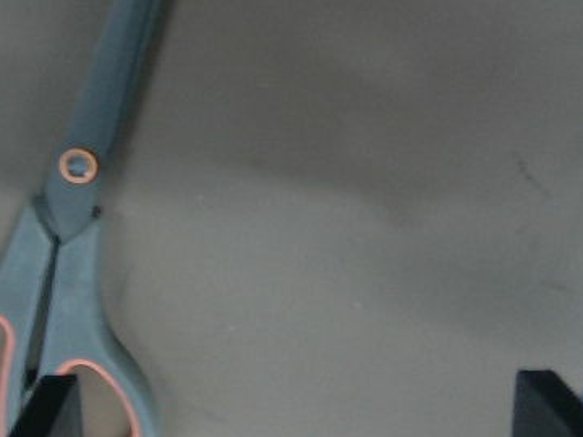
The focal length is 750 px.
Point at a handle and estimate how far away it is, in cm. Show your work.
Position in the image: (80, 340)
Opposite edges: (44, 370), (122, 347)
Size in pixels = √((122 - 44)² + (370 - 347)²) = 81 px
Actual size ≈ 2.4 cm
Distance from the camera = focal length × actual size / size in pixels = 750 × 2.4 / 81 = 22.2 cm
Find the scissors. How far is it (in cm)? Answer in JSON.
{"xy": [41, 293], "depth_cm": 22.2}
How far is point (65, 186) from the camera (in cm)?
21.5
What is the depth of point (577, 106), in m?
0.211
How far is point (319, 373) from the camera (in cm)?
23.7
